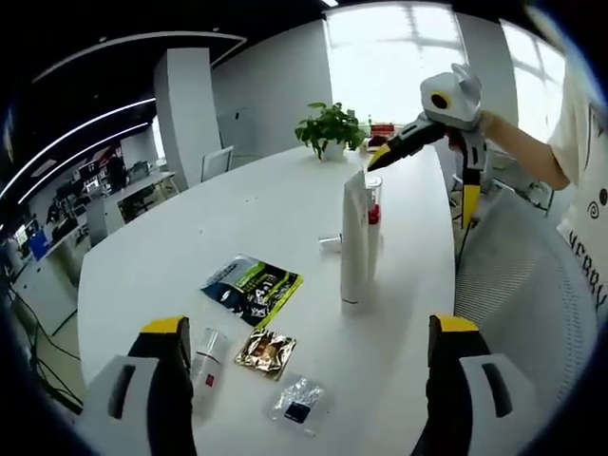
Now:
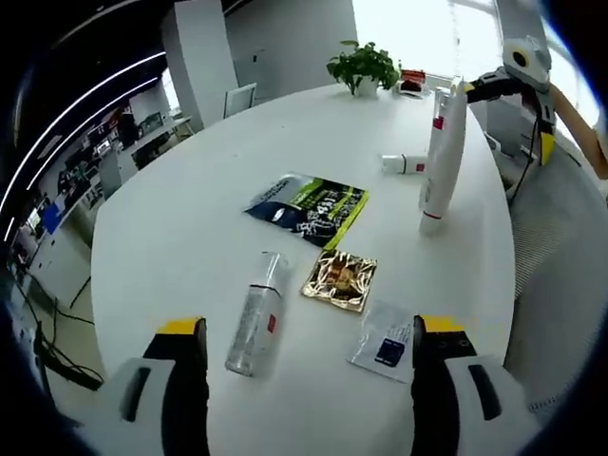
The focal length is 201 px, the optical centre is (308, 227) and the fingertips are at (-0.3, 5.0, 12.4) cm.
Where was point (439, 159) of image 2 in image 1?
[345, 249]
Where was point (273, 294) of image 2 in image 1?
[211, 361]
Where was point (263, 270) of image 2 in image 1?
[206, 342]
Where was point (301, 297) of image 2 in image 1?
[235, 364]
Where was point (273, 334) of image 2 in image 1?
[212, 388]
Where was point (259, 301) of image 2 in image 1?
[201, 364]
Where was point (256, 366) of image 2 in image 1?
[197, 409]
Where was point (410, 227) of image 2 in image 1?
[334, 309]
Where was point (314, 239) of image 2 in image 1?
[250, 319]
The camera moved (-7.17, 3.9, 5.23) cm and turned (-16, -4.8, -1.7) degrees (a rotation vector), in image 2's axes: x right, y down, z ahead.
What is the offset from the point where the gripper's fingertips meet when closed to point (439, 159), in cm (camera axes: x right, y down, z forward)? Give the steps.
In image 1: (345, 249)
Lens distortion: too large to triangulate
Depth ~ 15.3 cm
Right of the camera ~ 12.4 cm
Down from the camera ~ -6.4 cm
Offset = (right, down, depth) - fingertips = (12.4, -6.4, 15.3) - (-0.3, 5.0, 12.4) = (12.7, -11.4, 2.9) cm
Is that point where the fingertips would close? no
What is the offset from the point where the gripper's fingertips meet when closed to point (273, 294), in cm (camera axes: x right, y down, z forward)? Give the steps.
In image 1: (211, 361)
Lens distortion: too large to triangulate
Depth ~ 17.2 cm
Right of the camera ~ -3.2 cm
Down from the camera ~ 6.1 cm
Offset = (right, down, depth) - fingertips = (-3.2, 6.1, 17.2) - (-0.3, 5.0, 12.4) = (-2.9, 1.1, 4.8) cm
Is that point where the fingertips would close? no
